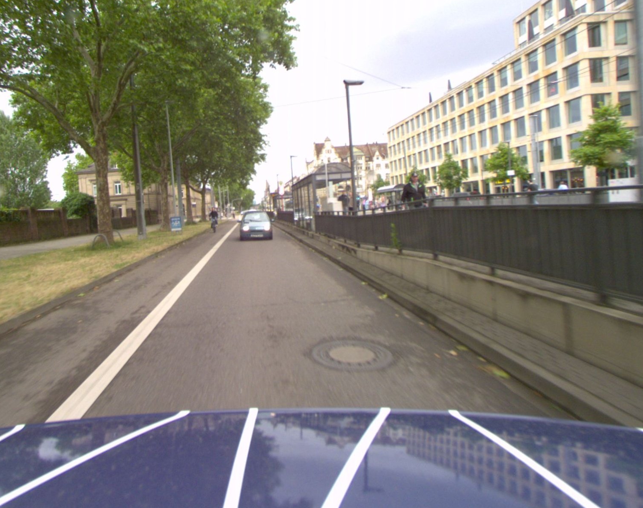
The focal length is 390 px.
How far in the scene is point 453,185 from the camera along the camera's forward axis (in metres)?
60.4

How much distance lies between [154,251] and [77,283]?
6.65 m

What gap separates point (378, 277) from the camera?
27.4ft

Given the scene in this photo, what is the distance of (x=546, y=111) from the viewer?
50090 millimetres

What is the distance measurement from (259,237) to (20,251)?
12.5m

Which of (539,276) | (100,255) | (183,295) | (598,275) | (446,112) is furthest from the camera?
(446,112)

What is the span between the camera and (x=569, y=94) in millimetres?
46502

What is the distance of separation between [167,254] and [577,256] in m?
13.6

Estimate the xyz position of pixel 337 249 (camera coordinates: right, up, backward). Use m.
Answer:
(0.37, 0.17, -12.30)

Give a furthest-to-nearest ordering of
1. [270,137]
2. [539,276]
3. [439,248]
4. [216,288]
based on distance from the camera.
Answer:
[270,137] → [216,288] → [439,248] → [539,276]

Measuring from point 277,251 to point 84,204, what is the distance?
27277 mm

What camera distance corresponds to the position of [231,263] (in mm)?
11676

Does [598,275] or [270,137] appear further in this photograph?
[270,137]

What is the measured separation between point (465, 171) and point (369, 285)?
5626cm

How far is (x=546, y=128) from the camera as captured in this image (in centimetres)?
5039

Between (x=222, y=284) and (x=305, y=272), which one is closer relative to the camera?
(x=222, y=284)

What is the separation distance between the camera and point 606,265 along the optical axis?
11.3ft

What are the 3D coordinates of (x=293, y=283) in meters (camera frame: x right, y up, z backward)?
(-0.70, -0.63, -8.61)

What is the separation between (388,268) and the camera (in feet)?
26.1

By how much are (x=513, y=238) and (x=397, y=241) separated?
3.26 meters

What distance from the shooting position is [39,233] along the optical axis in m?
25.0

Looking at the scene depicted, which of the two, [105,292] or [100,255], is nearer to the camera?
[105,292]

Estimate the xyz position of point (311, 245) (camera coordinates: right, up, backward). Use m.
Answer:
(-0.57, 0.37, -15.48)
